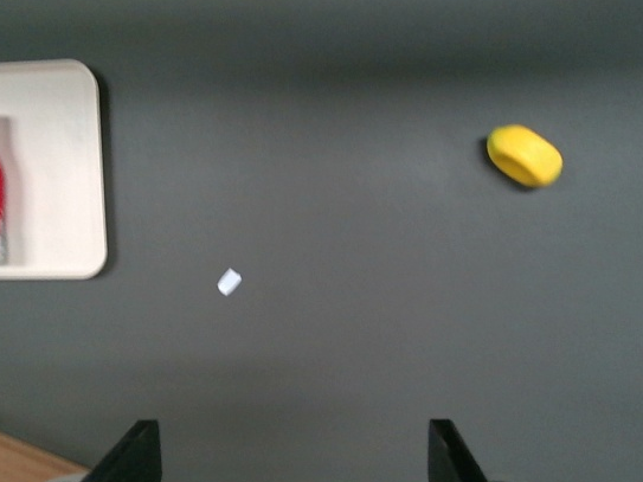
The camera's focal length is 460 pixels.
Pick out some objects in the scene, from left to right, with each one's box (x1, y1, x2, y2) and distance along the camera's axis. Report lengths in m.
1. small white object: [218, 268, 242, 296], 0.571 m
2. yellow oval object: [487, 124, 562, 187], 0.476 m

